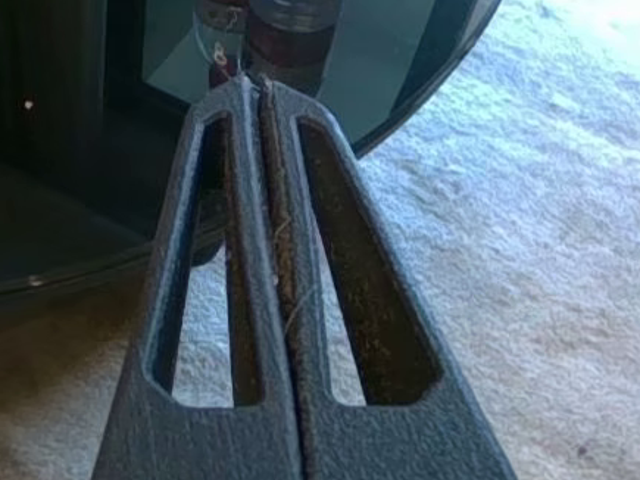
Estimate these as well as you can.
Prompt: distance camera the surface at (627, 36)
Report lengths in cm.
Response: Close to 128.5 cm.

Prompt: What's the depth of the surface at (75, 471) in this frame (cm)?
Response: Roughly 81.2 cm.

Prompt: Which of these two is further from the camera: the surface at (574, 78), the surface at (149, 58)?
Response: It would be the surface at (574, 78).

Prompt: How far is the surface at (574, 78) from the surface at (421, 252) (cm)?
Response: ~35.8 cm

